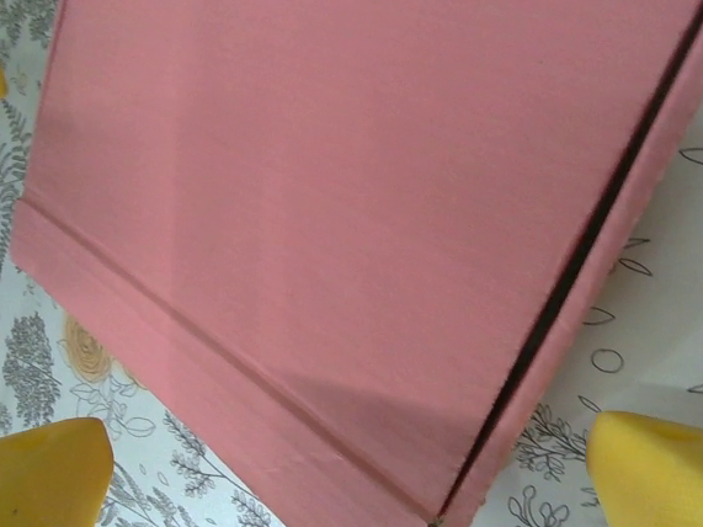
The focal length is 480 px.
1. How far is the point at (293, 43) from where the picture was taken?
0.119m
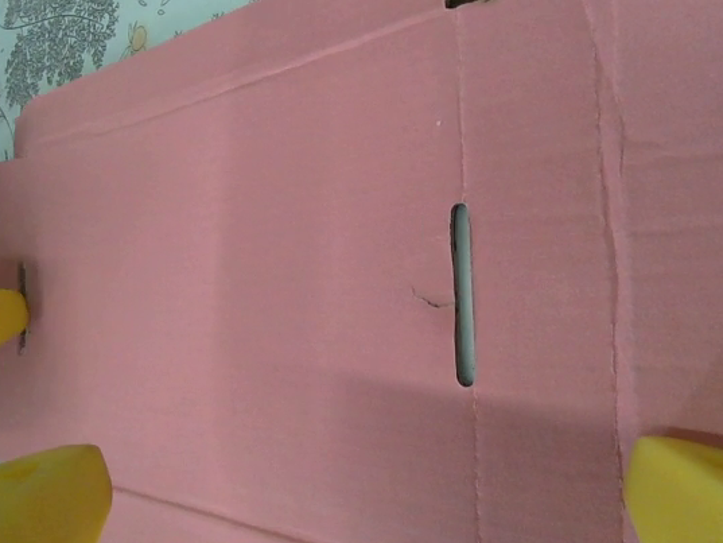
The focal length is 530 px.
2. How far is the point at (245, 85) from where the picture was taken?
0.159m
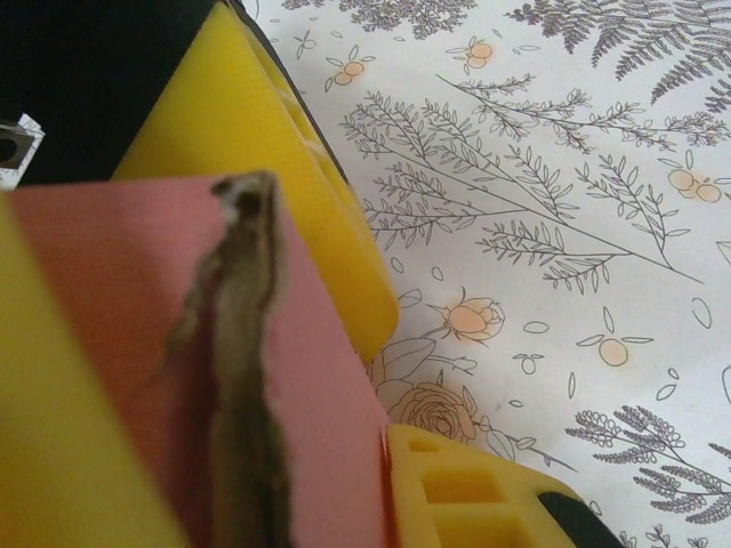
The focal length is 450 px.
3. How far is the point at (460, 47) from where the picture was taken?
0.215m
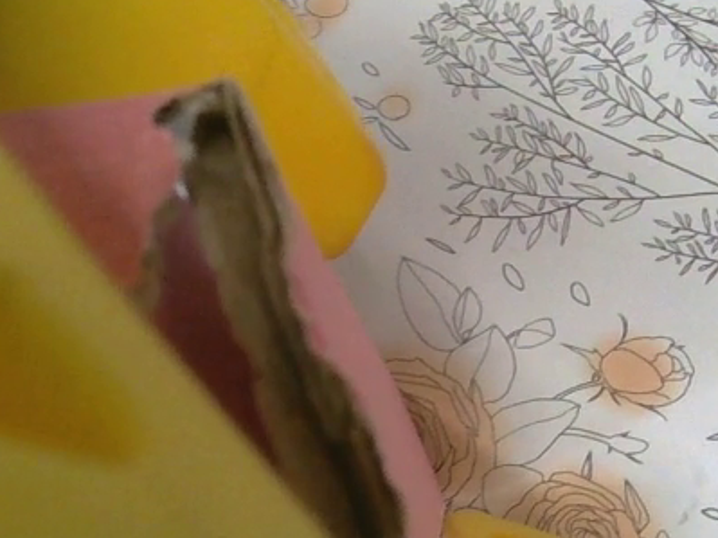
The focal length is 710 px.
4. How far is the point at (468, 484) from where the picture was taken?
0.150m
